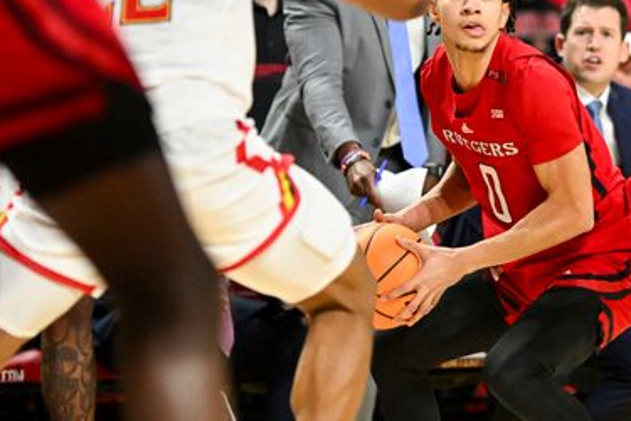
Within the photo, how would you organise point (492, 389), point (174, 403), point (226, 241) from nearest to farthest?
point (174, 403), point (226, 241), point (492, 389)

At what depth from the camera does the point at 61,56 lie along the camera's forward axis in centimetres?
511

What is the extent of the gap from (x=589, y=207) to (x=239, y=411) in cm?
398

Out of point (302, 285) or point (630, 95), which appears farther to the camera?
point (630, 95)

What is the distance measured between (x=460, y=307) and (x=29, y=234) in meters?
3.45

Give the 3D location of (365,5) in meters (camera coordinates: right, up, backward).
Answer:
(0.12, 0.48, -7.95)

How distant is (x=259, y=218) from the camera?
8215 mm

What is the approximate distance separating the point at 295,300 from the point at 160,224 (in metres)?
3.44

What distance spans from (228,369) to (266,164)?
5.12 meters

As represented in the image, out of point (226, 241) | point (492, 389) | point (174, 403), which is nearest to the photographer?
point (174, 403)

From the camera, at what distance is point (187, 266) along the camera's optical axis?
16.8 feet

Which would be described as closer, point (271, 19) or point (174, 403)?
point (174, 403)

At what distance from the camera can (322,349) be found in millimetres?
8482

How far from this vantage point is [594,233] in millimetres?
11246

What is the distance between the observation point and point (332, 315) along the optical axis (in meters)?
8.56

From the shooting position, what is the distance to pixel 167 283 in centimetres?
510

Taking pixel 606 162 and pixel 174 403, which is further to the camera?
pixel 606 162

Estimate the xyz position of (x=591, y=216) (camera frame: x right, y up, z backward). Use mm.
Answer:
(872, -19, -10752)

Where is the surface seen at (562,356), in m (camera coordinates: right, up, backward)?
(0.79, -0.47, -10.90)

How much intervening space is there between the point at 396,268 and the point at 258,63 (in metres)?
4.40

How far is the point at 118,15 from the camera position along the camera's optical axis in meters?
8.42

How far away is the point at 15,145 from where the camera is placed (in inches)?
202

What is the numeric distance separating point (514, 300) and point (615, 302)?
17.3 inches
